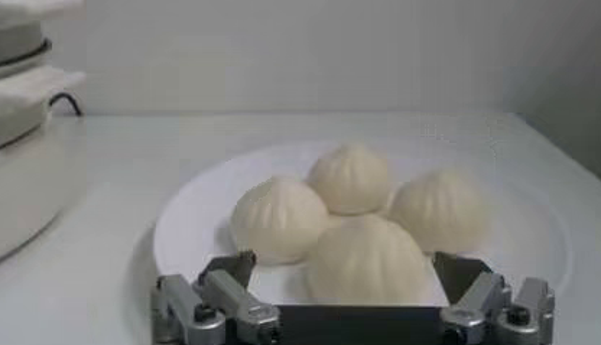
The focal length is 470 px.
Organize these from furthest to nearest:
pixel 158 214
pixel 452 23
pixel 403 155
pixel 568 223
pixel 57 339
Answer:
pixel 452 23 > pixel 403 155 > pixel 158 214 > pixel 568 223 > pixel 57 339

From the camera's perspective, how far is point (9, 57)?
0.342 m

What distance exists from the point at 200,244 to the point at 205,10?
0.390m

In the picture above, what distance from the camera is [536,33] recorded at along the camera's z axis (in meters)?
0.633

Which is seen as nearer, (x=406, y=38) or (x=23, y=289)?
(x=23, y=289)

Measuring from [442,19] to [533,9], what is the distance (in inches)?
4.89

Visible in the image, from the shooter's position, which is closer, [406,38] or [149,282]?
[149,282]

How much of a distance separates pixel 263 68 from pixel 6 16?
0.397 m

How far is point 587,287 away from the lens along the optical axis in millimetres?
329

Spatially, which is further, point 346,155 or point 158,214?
point 158,214

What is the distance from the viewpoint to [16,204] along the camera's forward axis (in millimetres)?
369

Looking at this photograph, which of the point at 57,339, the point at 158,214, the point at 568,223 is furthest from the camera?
the point at 158,214

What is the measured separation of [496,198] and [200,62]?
0.454 meters

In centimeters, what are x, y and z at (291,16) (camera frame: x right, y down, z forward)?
(-1.2, -21.5, 64.3)

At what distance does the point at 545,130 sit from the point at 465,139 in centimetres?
18.6

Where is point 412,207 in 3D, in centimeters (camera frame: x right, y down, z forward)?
(8.6, 2.6, 35.9)

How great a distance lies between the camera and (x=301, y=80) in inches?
26.81

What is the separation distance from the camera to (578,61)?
646 millimetres

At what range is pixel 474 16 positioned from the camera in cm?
62.8

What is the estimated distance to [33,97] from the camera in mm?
330

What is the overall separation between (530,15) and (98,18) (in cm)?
59.8

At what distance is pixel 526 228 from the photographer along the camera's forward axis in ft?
1.180

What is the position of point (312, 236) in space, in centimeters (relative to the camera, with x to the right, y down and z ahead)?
(1.0, 4.6, 35.0)
